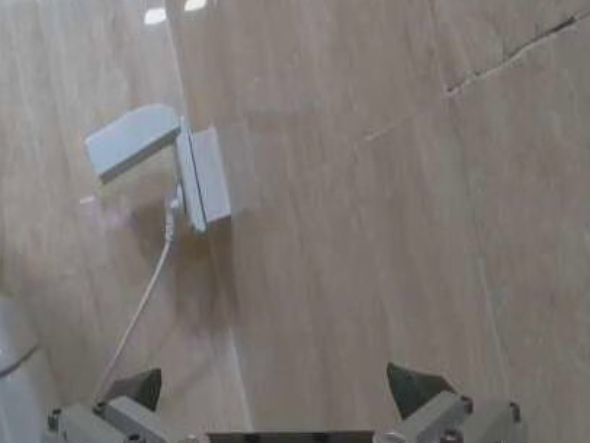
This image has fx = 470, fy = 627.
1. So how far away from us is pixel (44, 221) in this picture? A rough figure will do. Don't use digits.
sixty-two centimetres
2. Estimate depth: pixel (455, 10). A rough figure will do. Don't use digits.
twenty-two centimetres
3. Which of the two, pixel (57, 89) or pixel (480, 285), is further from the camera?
pixel (57, 89)
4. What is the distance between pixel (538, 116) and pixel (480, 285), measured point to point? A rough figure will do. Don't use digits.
seven centimetres
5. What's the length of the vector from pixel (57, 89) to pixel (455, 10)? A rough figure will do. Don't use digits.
sixty centimetres
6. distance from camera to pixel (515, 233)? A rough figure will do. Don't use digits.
twenty-one centimetres
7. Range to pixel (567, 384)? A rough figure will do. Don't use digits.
twenty centimetres
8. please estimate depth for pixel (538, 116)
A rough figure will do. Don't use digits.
nineteen centimetres
